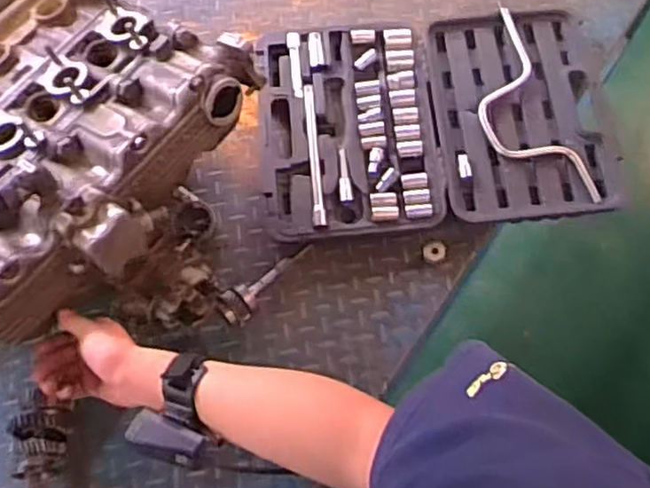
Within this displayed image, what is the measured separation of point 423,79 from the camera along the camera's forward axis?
1.108 meters

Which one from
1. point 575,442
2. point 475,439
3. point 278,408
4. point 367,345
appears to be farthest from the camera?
point 367,345

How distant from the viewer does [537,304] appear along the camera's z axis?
180.5cm

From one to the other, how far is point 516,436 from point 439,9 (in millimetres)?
1030

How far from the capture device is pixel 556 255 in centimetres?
185.4

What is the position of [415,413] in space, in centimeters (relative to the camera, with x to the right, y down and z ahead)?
(6.0, 11.1, 44.9)

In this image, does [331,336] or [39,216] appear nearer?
[39,216]

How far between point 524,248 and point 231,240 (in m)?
1.004

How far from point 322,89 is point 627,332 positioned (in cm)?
118.9

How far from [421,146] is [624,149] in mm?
1164

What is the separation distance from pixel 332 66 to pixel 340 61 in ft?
0.048

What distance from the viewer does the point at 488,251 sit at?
1.746 metres

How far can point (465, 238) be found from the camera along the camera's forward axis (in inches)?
40.57

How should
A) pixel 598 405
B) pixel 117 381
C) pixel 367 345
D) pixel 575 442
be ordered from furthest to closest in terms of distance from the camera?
pixel 598 405
pixel 367 345
pixel 117 381
pixel 575 442

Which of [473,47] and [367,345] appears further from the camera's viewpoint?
[473,47]

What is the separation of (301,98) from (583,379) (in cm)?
113.7

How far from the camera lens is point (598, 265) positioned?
6.092ft

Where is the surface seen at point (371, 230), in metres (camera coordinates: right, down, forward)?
(0.072, -0.022, 1.041)

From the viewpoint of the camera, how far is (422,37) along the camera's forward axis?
1.145 m

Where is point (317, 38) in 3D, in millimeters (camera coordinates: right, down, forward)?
(-13, -353, 1141)

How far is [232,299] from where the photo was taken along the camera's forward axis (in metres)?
0.986

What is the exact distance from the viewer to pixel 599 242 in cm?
185.6
